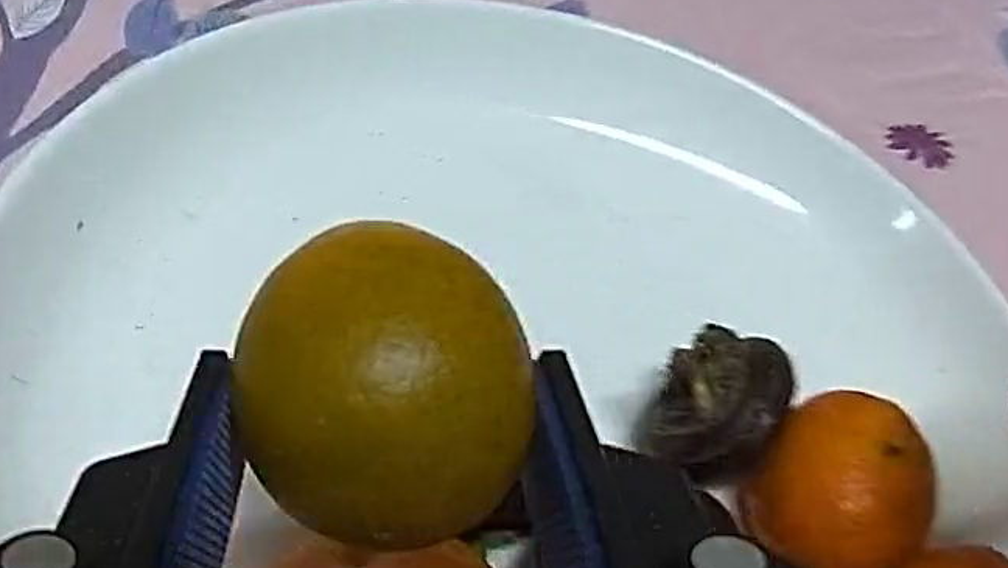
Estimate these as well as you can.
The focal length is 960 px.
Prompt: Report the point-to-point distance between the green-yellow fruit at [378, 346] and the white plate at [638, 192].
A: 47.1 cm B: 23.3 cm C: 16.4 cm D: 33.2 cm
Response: C

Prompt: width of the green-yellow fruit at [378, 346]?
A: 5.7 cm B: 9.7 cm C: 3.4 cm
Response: C

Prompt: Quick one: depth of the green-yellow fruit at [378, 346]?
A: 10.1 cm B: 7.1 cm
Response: A

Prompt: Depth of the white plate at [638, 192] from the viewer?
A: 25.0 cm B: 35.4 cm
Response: A

